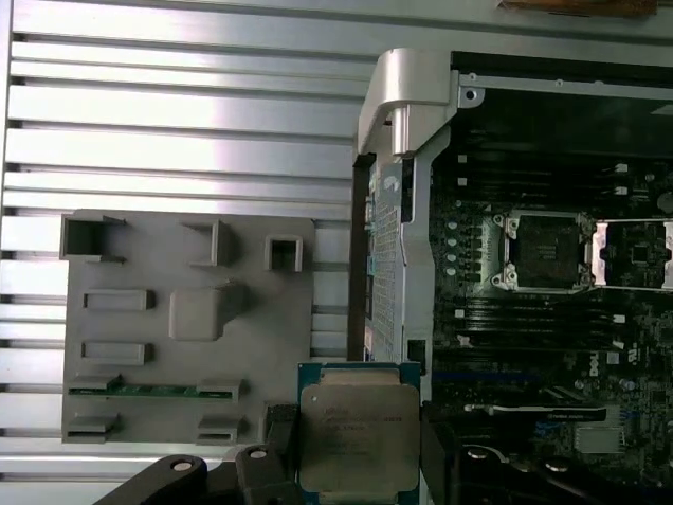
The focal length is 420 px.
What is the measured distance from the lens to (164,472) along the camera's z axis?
0.10 m

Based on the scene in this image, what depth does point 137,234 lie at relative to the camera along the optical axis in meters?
0.38

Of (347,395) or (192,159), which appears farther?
(192,159)

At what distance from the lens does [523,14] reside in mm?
414

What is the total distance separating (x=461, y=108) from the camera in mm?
233

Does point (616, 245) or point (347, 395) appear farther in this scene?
point (616, 245)

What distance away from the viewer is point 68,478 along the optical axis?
37.3 cm

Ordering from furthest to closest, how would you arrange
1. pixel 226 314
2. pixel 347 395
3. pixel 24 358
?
pixel 24 358
pixel 226 314
pixel 347 395

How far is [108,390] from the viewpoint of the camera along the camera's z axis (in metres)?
0.35

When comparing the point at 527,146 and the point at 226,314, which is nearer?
the point at 226,314

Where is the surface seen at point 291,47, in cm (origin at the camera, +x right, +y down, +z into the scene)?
(-4.3, -19.4, 39.7)

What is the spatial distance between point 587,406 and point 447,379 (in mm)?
107

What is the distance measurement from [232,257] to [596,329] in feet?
1.11

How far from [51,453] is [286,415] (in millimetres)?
358

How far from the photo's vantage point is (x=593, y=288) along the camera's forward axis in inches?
15.18

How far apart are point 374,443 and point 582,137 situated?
314mm

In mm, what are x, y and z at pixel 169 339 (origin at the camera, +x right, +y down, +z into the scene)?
(-150, 78, 375)

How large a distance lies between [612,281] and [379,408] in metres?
0.34

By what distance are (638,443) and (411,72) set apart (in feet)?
1.31

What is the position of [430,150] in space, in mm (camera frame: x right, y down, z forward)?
(54, -59, 244)

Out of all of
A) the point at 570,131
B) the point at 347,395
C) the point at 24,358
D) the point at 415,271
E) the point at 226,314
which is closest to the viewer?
the point at 347,395

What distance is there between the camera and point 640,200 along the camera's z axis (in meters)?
0.39

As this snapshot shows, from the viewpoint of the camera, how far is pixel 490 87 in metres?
0.23
